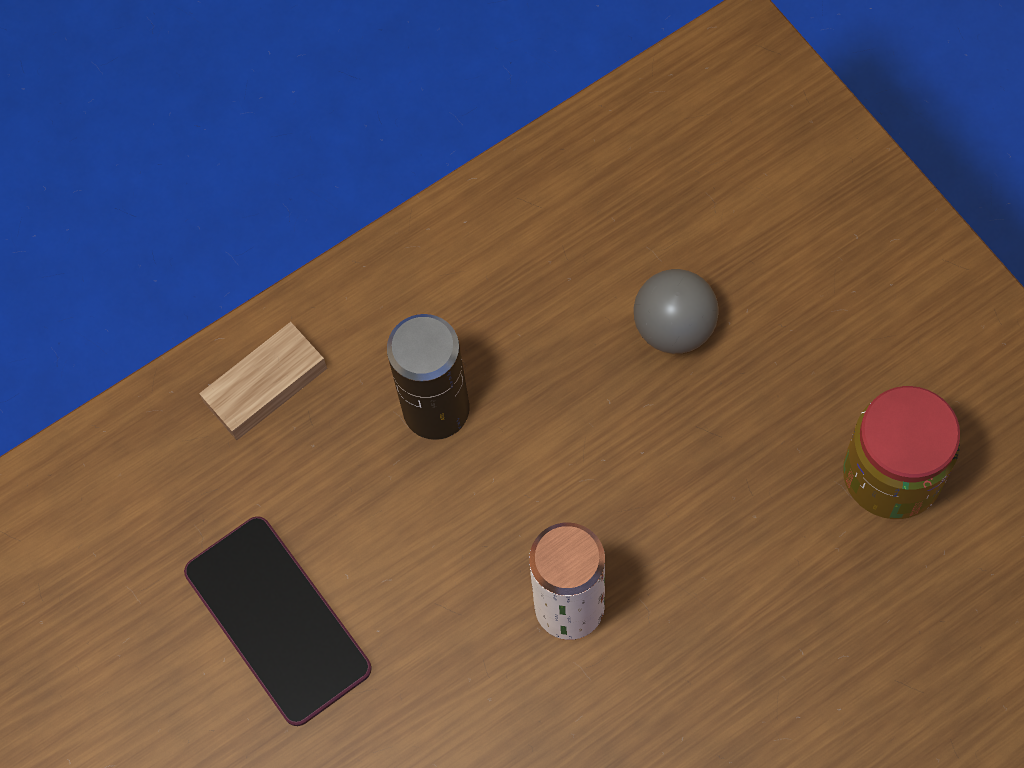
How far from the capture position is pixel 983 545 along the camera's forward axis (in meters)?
1.485

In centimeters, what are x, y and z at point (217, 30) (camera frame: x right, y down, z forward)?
(-36.1, -43.3, 238.4)

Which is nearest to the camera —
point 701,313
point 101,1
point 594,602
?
point 594,602

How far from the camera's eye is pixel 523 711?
1.453m

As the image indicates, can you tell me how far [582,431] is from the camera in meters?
1.532

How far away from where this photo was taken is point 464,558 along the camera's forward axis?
149.8cm

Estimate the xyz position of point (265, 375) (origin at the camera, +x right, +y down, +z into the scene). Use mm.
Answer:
(-195, -7, 1537)

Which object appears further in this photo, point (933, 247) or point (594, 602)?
point (933, 247)

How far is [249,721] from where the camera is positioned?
145.8 cm

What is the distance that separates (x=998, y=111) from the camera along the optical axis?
2298mm

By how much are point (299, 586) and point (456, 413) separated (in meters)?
0.179

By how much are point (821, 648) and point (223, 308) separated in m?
1.009

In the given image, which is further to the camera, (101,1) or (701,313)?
(101,1)

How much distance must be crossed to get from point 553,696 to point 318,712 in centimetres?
17.6

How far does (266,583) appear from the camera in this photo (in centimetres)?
148.9

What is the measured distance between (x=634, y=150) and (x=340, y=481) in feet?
1.223

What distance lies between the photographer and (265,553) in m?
1.498
